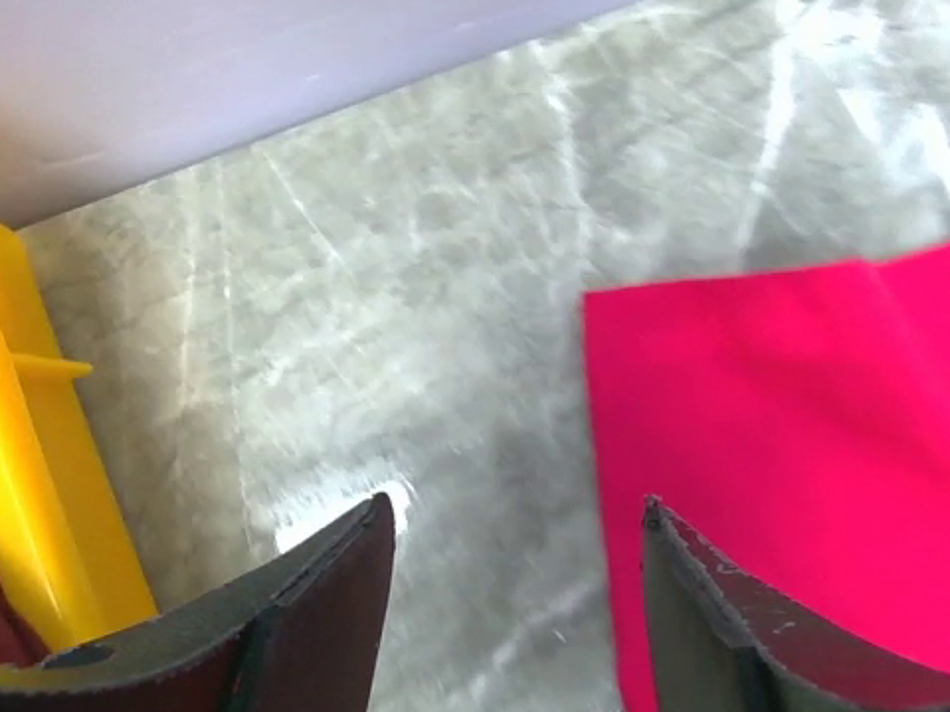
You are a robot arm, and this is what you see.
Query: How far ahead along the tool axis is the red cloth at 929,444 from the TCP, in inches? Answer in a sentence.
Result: The remaining forward travel before the fingers are even with the red cloth at 929,444 is 2.4 inches.
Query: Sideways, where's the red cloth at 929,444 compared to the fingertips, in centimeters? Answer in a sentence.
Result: Measured sideways from the fingers, the position of the red cloth at 929,444 is 11.7 centimeters right.
